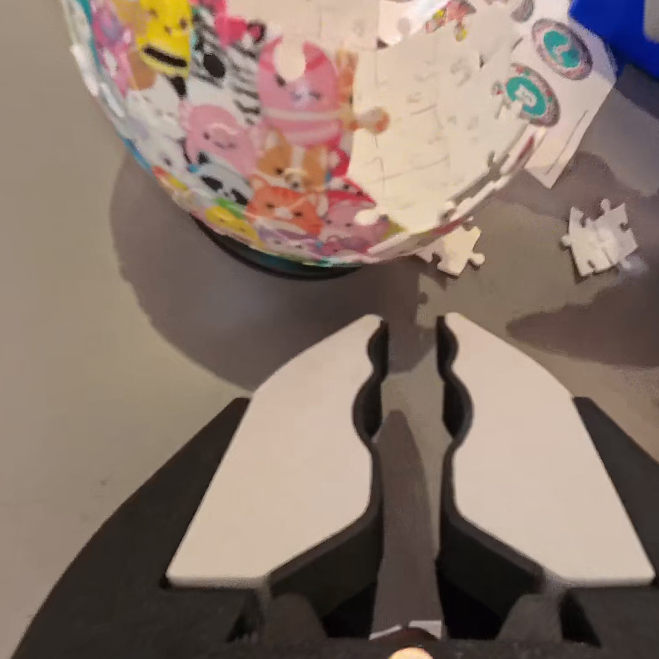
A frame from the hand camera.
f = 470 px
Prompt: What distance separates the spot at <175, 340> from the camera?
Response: About 17.6 centimeters

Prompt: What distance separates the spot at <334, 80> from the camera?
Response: About 9.0 centimeters

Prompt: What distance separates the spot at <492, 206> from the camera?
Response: About 22.7 centimeters

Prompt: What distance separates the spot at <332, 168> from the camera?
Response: About 10.4 centimeters

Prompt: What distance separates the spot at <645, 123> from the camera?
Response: About 27.7 centimeters

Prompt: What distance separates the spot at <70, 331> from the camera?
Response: About 17.1 centimeters

